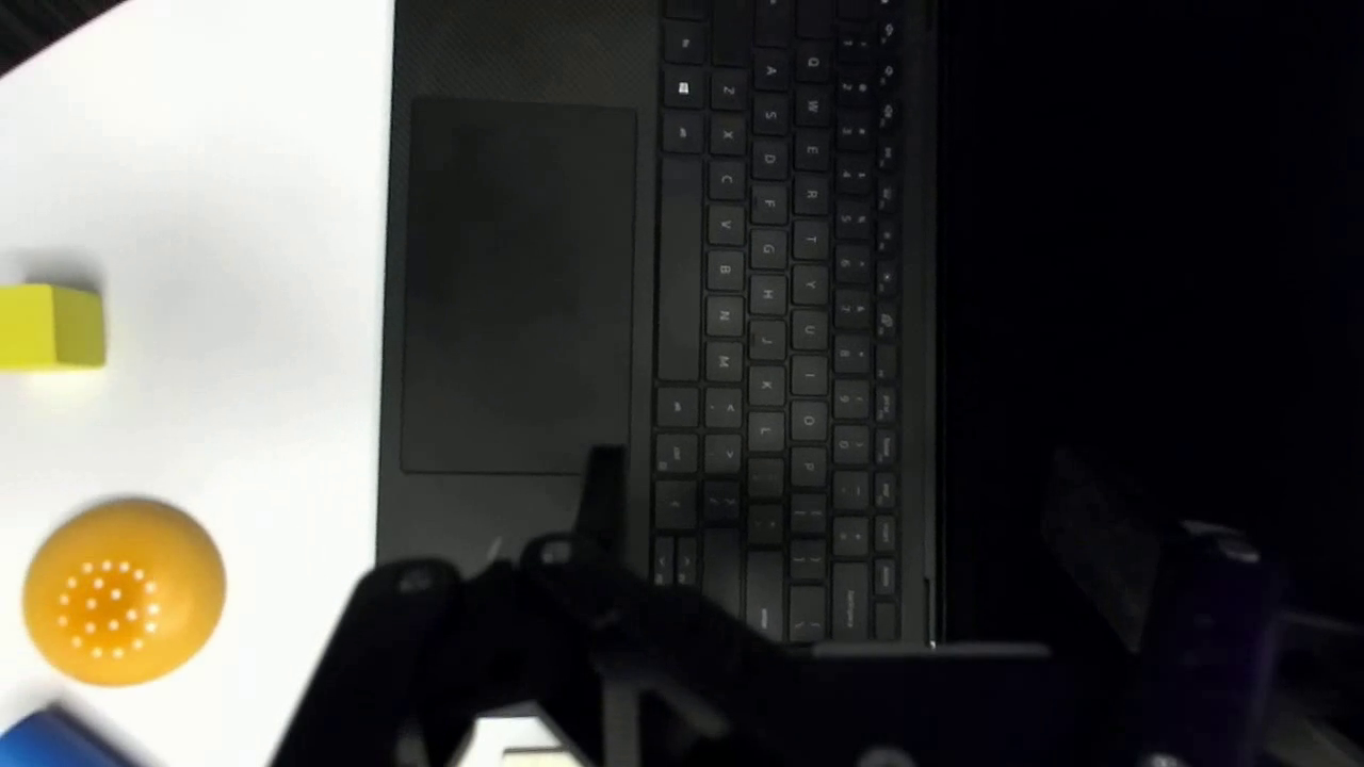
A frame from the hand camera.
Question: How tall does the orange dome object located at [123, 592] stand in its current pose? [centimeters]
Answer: 1.9 centimetres

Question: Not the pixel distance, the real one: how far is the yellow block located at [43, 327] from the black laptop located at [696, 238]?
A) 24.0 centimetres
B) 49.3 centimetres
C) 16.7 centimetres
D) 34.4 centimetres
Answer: A

